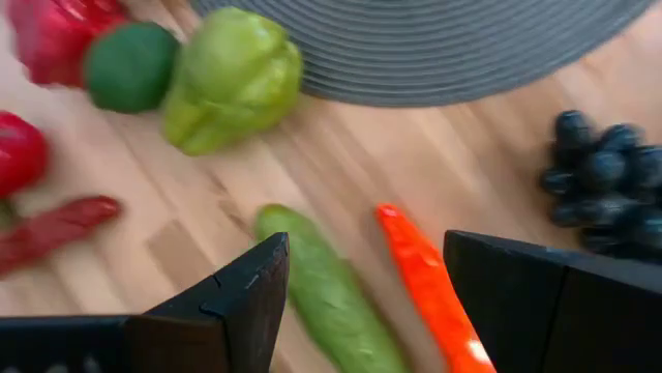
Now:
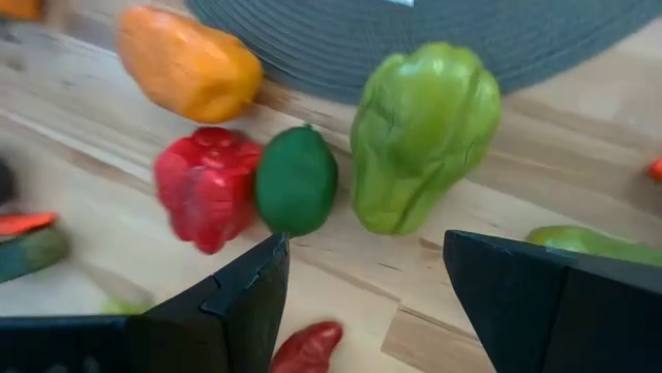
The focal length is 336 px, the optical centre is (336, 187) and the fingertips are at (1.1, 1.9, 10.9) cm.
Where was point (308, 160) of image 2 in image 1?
[145, 55]
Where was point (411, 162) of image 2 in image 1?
[196, 92]
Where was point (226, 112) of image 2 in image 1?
out of view
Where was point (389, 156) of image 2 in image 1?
[185, 80]
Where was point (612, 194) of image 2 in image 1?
[351, 212]
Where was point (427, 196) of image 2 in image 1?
[212, 132]
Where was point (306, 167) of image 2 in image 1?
[137, 59]
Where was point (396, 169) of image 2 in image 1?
[187, 93]
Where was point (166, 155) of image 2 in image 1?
out of view
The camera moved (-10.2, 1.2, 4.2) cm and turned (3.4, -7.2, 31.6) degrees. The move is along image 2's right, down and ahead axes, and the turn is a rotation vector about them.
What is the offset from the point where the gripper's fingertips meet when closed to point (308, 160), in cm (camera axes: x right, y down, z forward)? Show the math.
Match in image 1: (145, 55)
Lens distortion: small
Corrected for the turn = (145, 55) rotated by (-3.4, 7.2, -31.6) degrees = (166, 183)
Parallax in x = 166 − 308 = -142 px
Pixels from centre = 166 − 336 = -170 px
Depth = (focal length × move right − pixels from centre × move ahead) / parallax = (336 × (-10.2) − (-170) × 4.2) / (-142) = (-3427.2 − (-714)) / (-142) = -2713.2 / (-142) = 19.1 cm
Right of the camera = (x − centre x) × depth / focal length = (308 − 336) × 19.1 / 336 = -1.6 cm
Down from the camera = (y − centre y) × depth / focal length = (160 − 187) × 19.1 / 336 = -1.5 cm
Offset = (right, down, depth) − fingertips = (-1.6, -1.5, 19.1) − (1.1, 1.9, 10.9) = (-2.7, -3.4, 8.2) cm
Between the fingers? no
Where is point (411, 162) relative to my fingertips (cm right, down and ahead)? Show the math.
Match in image 1: (196, 92)
Lens distortion: small
Corrected for the turn = (196, 92) rotated by (-3.4, 7.2, -31.6) degrees = (221, 187)
Parallax in x = 221 − 411 = -190 px
Pixels from centre = 221 − 336 = -115 px
Depth = (focal length × move right − pixels from centre × move ahead) / parallax = (336 × (-10.2) − (-115) × 4.2) / (-190) = (-3427.2 − (-483)) / (-190) = -2944.2 / (-190) = 15.5 cm
Right of the camera = (x − centre x) × depth / focal length = (411 − 336) × 15.5 / 336 = 3.5 cm
Down from the camera = (y − centre y) × depth / focal length = (162 − 187) × 15.5 / 336 = -1.2 cm
Offset = (right, down, depth) − fingertips = (3.5, -1.2, 15.5) − (1.1, 1.9, 10.9) = (2.4, -3.1, 4.6) cm
Between the fingers? no
